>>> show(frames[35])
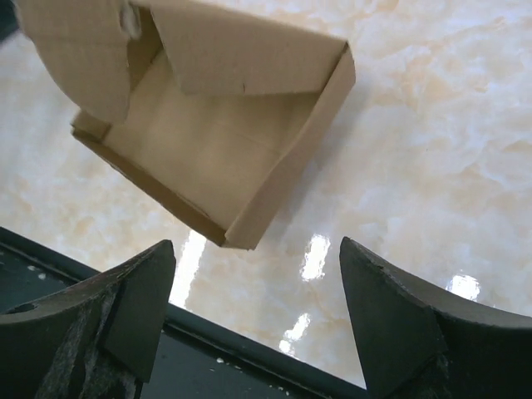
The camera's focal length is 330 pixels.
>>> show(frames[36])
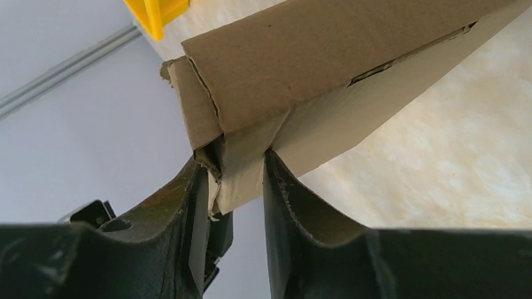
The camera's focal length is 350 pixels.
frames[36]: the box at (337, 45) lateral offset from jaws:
3 cm right.
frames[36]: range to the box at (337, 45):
10 cm.
